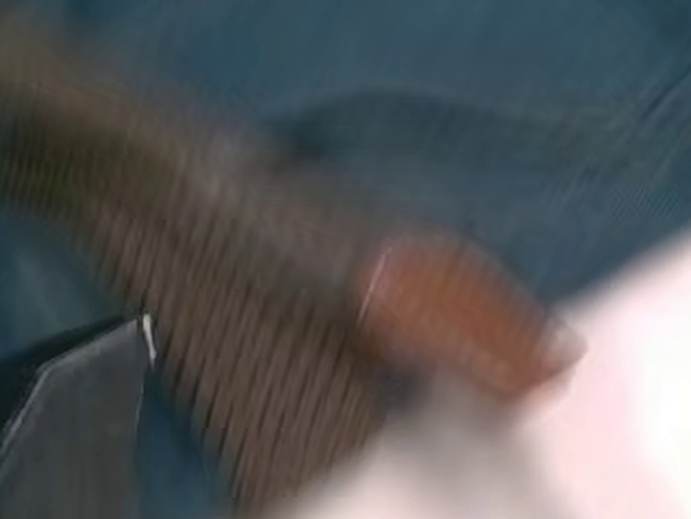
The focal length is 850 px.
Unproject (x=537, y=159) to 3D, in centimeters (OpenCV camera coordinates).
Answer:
(4.0, -2.0, 17.4)

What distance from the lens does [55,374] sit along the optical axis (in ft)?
0.252

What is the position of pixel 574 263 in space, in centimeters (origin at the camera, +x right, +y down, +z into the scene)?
(4.4, 0.1, 16.0)

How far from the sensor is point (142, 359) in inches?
3.94

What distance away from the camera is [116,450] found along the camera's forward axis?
91mm

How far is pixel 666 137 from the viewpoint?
17.0 centimetres

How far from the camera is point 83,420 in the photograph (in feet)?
0.270

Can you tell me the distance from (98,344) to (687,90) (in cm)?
13.7

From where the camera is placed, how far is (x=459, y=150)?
176 millimetres

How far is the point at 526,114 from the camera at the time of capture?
0.587 feet

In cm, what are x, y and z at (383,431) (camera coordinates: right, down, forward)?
(0.7, 3.1, 15.1)

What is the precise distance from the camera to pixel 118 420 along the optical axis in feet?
0.302

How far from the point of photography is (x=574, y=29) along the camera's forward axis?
18.6 cm

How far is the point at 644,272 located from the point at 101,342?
109 millimetres
